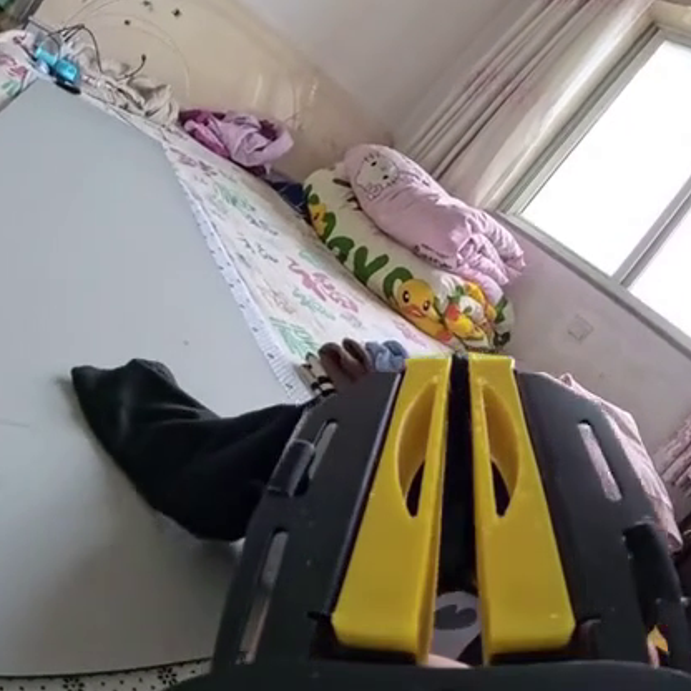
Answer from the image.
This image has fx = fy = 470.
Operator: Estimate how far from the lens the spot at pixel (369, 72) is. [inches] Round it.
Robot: Close to 105 in.
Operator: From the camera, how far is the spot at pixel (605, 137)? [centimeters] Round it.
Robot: Somewhere near 229 cm.
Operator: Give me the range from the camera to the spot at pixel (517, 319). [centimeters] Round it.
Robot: Estimated at 215 cm.
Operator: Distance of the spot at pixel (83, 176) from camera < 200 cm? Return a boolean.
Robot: true
